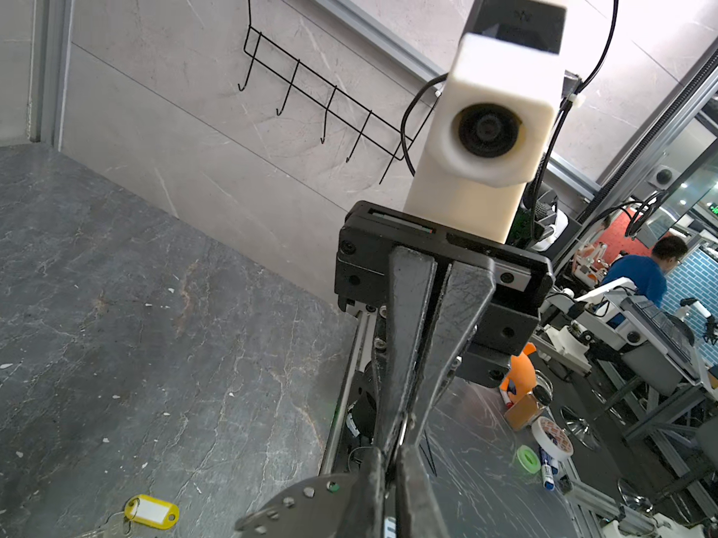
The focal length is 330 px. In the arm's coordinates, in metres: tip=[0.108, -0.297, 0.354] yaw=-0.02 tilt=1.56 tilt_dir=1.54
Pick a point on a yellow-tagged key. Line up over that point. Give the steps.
Yellow-tagged key: at (153, 510)
Spot straight below the gripper: below the image
Offset right in the image ~ -0.088 m
Offset up in the image ~ 0.133 m
Image right, in the arm's axes = (cos(yaw), sin(yaw)) = (cos(-0.02), sin(-0.02)) = (1.000, -0.020)
Image up, in the arm's axes = (-sin(yaw), cos(yaw)) = (0.020, 1.000)
Move = offset right * image right + offset up * image up = -0.088 * (1.000, -0.020) + 0.133 * (0.020, 1.000) = (-0.085, 0.135) m
Target = tip + move = (0.108, -0.297) + (-0.085, 0.135) = (0.023, -0.162) m
Length of the move = sqrt((-0.085)**2 + 0.135**2) = 0.160 m
Lined up already (within 0.02 m)? 0.160 >= 0.02, so no
